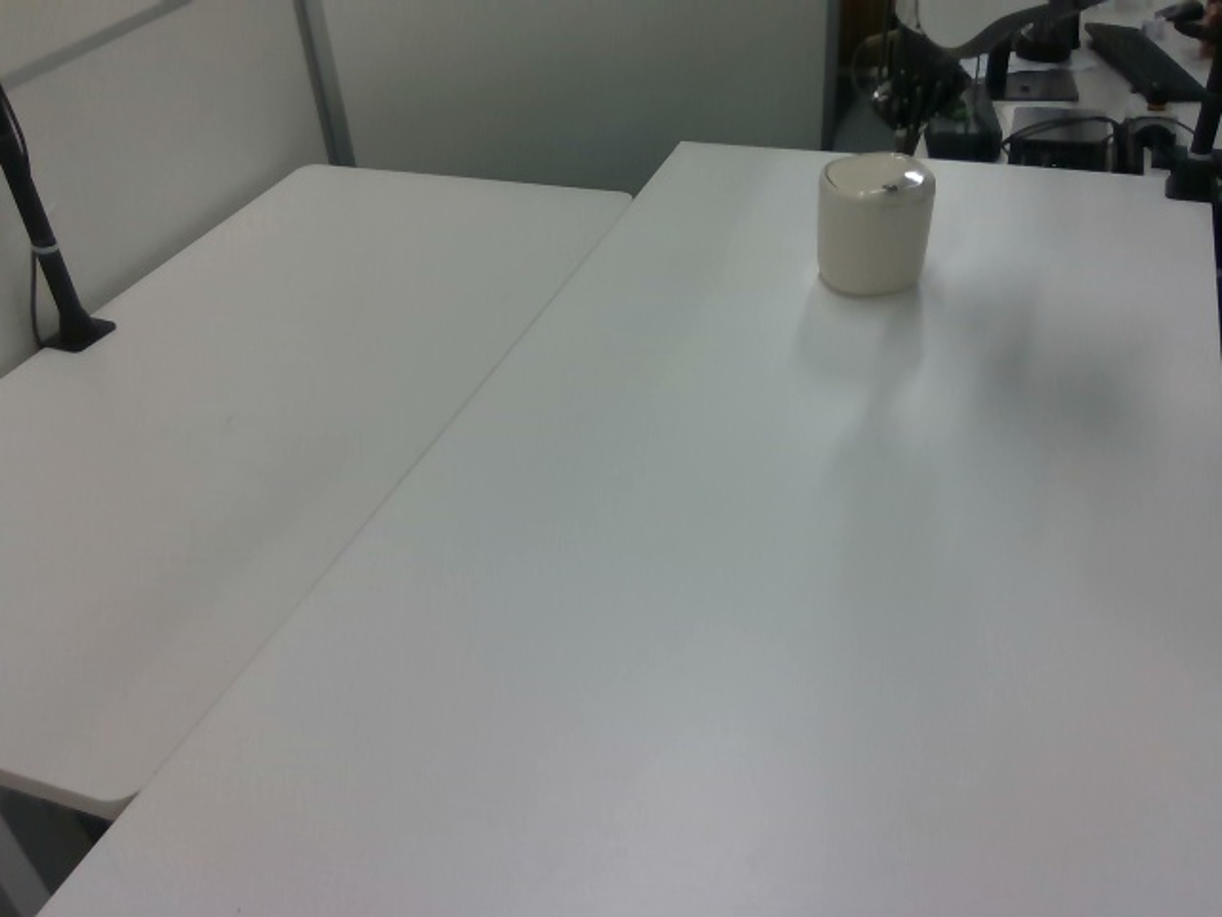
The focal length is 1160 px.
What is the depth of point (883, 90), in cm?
131.9
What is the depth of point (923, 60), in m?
1.265
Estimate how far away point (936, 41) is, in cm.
110.8
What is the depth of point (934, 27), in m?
1.098
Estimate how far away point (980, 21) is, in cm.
106.6
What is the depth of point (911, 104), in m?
1.328
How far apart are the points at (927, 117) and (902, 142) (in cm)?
4.1
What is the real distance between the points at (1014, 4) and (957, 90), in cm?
31.2
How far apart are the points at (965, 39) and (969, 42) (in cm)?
0.6
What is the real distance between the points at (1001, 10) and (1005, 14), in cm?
0.5
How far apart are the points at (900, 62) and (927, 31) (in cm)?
18.0
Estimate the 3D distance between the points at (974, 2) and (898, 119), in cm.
29.5
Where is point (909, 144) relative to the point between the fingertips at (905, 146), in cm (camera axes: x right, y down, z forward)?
0.0, 0.2, -1.8
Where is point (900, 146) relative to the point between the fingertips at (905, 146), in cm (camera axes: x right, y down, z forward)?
-1.1, 0.4, -1.5
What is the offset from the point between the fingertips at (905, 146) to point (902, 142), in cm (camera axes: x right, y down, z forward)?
-0.9, 0.1, -1.9
